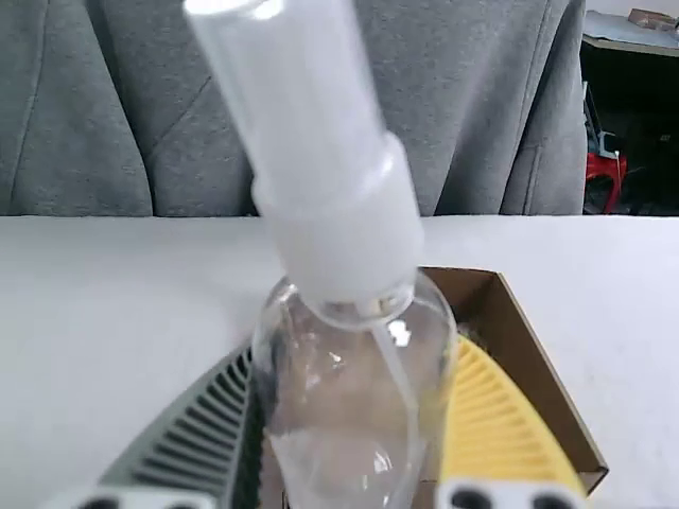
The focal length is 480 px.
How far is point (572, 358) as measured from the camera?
0.354 metres

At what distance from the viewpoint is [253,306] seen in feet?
1.175

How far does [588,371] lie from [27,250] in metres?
0.434

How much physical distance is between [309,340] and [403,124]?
0.358 m

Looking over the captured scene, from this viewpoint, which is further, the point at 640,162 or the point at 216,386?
the point at 640,162

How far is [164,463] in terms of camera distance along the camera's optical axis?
0.256ft

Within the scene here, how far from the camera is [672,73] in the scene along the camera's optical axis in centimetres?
158.7

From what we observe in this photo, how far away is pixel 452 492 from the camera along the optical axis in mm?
73

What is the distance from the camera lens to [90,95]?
336mm

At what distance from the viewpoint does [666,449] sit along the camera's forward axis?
0.303 metres

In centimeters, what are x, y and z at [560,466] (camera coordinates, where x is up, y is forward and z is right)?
(-3.4, 7.8, 3.6)

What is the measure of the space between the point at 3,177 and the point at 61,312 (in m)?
0.126

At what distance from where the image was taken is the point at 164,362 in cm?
31.0

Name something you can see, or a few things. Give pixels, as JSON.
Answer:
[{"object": "clear bottle", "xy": [350, 402]}]

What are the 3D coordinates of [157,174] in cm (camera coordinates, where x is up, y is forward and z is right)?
(6.8, 40.2, -15.3)

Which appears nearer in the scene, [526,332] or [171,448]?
[171,448]

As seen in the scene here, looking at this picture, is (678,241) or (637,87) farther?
(637,87)

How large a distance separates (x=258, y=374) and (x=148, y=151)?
0.333m
